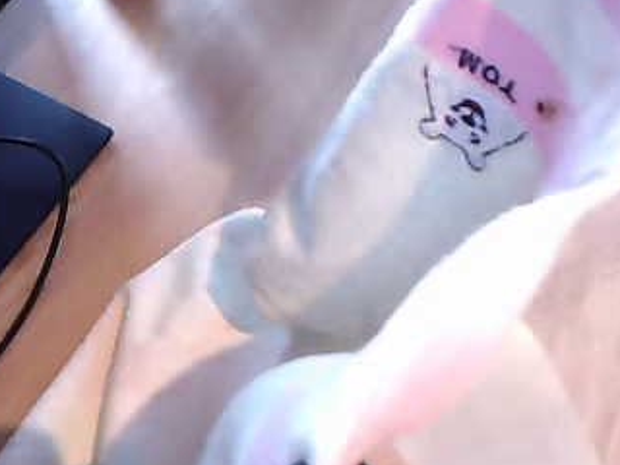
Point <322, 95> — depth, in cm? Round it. Approx. 59 centimeters
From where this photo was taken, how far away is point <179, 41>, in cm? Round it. Approx. 61 centimeters
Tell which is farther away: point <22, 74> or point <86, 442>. Point <22, 74>
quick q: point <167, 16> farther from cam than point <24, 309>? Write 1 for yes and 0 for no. 1
